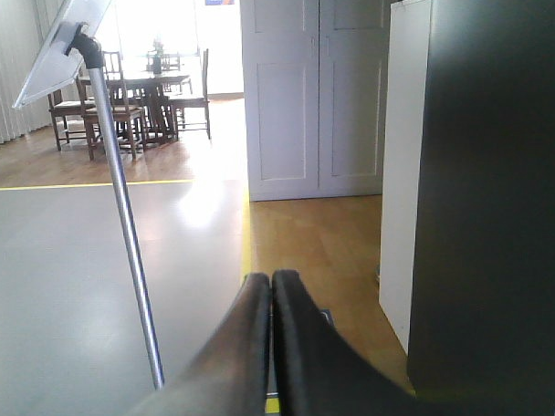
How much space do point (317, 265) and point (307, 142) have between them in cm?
82.4

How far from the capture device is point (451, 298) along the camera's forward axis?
1029 millimetres

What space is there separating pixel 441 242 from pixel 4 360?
1.331 metres

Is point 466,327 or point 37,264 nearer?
point 466,327

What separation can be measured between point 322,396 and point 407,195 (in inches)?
51.55

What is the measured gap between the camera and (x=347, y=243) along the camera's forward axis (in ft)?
6.789

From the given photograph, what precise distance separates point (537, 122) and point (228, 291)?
1285 millimetres

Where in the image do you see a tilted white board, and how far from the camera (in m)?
[62, 40], 0.596 m

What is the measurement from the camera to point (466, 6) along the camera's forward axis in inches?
31.93

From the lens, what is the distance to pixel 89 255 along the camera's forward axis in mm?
2050

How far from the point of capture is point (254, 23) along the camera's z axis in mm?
2233

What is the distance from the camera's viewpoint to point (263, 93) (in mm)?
2361

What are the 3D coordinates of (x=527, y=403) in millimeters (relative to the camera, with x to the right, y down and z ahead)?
(410, 322, 772)

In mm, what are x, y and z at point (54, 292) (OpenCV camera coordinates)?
(-873, 330, 1777)

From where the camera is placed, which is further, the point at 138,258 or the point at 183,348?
the point at 183,348

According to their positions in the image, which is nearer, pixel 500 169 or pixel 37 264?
pixel 500 169

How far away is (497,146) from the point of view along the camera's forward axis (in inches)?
30.75

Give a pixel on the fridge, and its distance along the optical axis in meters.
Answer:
(494, 201), 0.812 meters

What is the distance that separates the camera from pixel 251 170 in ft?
8.244
